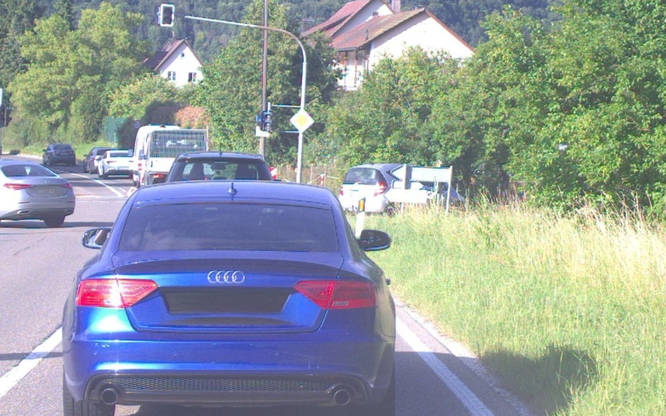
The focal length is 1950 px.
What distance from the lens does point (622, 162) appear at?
1144 inches

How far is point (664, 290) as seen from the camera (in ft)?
59.7

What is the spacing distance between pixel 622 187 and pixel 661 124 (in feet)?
3.60

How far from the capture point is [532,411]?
12.1 meters

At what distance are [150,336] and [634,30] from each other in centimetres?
2133

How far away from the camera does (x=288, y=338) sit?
9.68m

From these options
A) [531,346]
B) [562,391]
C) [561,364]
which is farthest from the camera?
[531,346]

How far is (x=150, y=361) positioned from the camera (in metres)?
9.65

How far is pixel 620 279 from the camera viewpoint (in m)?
21.3

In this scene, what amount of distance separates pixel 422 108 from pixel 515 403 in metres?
50.4

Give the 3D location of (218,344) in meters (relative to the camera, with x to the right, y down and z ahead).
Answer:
(-0.57, 0.68, 9.69)

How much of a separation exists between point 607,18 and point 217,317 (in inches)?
892

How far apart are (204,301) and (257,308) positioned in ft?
0.88

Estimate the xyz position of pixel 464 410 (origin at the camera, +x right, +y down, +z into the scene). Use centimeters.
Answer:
(80, 122, 1188)

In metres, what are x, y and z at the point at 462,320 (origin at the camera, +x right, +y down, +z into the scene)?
(1.18, 1.01, 17.68)

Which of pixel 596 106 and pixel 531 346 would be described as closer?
pixel 531 346

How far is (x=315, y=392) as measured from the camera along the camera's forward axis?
9654 millimetres

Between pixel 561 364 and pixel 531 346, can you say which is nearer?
pixel 561 364

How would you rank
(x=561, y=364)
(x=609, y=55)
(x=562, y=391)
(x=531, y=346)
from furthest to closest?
(x=609, y=55) > (x=531, y=346) > (x=561, y=364) > (x=562, y=391)

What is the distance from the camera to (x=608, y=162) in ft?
95.8

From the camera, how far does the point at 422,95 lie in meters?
69.0

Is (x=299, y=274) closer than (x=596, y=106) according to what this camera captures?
Yes

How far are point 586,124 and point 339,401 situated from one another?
825 inches
